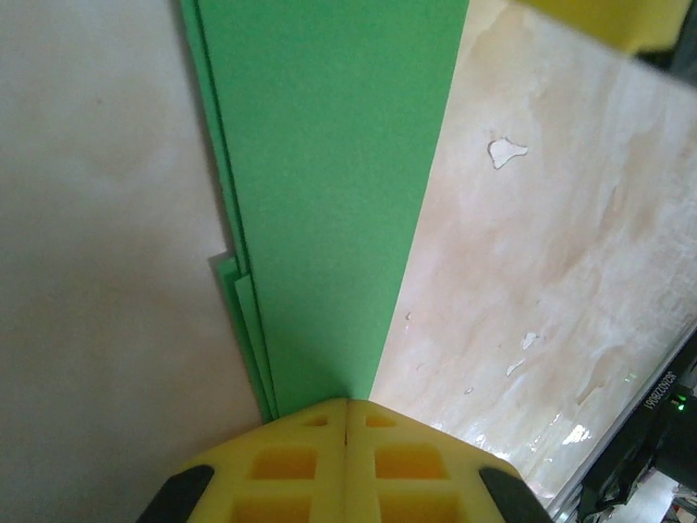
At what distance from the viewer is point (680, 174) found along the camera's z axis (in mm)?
187

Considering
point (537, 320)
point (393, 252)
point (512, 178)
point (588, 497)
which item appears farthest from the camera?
point (588, 497)

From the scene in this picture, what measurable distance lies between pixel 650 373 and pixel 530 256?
237 mm

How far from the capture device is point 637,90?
133 mm

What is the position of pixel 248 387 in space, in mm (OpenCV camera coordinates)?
(-16, 22, 76)

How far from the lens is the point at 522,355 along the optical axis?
0.474ft

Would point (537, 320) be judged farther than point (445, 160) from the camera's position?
Yes

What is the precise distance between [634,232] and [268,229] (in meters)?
0.172

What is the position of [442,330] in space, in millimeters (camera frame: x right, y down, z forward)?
(26, 17, 108)

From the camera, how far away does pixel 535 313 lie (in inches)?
5.50

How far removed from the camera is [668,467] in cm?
30.2

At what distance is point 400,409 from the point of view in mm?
108

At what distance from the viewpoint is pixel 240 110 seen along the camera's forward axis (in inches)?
2.20

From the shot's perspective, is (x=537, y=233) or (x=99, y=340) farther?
(x=537, y=233)

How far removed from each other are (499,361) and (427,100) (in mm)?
91

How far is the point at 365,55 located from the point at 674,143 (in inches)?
6.63

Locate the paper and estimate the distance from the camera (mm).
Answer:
(327, 196), 69 mm

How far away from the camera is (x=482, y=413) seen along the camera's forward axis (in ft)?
0.460
